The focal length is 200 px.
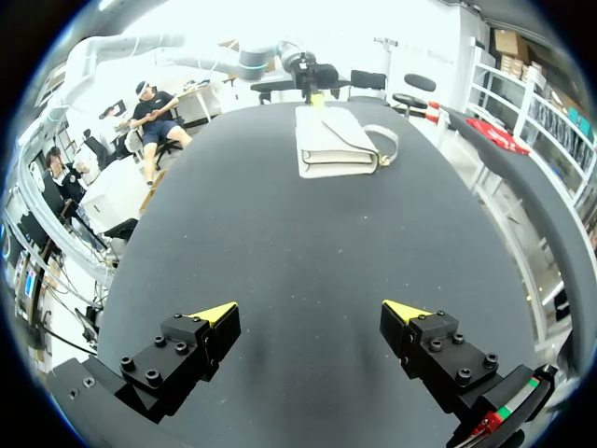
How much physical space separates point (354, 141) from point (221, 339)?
32.6 cm

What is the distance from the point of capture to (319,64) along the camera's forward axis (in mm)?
376

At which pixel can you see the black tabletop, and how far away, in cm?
[308,243], 24.4 cm

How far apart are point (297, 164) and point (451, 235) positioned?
0.291 meters

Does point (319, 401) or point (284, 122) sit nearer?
point (319, 401)

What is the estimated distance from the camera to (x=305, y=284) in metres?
0.210

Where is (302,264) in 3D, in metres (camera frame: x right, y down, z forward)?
(-0.008, 0.038, 0.225)

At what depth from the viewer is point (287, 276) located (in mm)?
216

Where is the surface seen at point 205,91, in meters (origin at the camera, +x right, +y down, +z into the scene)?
(-1.620, -2.187, 2.198)

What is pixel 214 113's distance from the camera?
252.4cm

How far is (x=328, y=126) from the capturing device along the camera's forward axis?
1.074ft

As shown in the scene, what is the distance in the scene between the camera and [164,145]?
6.421 feet

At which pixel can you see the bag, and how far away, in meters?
(336,140), 0.302 meters

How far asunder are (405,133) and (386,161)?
8.76 inches

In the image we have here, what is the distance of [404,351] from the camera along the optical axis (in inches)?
2.85

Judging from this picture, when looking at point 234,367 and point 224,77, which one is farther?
point 224,77

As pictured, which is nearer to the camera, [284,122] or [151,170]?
[284,122]

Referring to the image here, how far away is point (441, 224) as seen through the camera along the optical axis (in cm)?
25.9

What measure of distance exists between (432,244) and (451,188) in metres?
0.175
